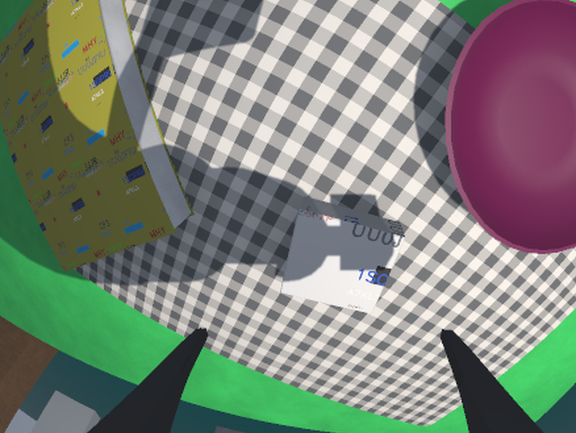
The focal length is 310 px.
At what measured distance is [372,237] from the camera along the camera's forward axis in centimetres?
18.3

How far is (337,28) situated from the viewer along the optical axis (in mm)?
159

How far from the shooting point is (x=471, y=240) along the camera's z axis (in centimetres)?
19.5

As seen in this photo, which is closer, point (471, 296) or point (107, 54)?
point (107, 54)

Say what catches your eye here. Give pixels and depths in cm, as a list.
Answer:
- book (84, 120): 17.6 cm
- box (341, 255): 19.1 cm
- bowl (545, 124): 14.8 cm

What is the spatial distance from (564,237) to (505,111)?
0.314 feet

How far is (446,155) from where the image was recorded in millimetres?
177

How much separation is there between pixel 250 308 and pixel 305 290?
70 mm

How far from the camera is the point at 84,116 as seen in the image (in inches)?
6.87

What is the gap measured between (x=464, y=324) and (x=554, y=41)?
23.8cm

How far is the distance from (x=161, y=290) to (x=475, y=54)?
0.976 ft

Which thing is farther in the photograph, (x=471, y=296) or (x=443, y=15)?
(x=471, y=296)

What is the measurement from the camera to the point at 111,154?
0.599 feet

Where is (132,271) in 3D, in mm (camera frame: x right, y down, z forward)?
(-148, 47, 261)

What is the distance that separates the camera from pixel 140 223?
20.0cm

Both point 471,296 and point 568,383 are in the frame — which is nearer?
point 471,296

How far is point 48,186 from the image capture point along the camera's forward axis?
0.666ft

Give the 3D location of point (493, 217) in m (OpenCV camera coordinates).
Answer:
(0.125, -0.002, 0.158)
